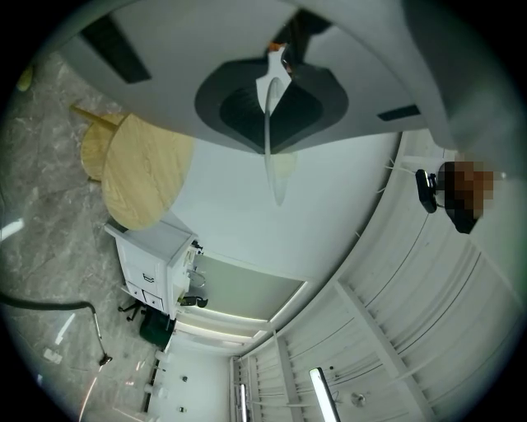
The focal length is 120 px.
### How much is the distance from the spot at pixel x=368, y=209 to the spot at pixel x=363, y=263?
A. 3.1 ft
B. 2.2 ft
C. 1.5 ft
B

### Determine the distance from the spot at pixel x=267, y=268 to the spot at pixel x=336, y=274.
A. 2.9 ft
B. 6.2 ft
A

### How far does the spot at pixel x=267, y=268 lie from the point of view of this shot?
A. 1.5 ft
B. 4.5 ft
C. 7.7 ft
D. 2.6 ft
B

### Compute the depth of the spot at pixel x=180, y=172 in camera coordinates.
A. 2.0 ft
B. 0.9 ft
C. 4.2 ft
A

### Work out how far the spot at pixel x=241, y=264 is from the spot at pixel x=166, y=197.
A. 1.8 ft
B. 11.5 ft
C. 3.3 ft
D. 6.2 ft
C

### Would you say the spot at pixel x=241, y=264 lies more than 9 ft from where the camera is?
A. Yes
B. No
B

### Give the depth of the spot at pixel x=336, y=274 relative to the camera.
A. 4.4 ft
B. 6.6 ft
A

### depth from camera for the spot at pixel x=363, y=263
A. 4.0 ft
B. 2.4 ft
A

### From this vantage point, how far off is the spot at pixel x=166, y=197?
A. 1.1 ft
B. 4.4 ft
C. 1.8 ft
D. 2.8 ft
C

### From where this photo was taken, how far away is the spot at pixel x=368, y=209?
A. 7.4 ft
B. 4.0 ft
B

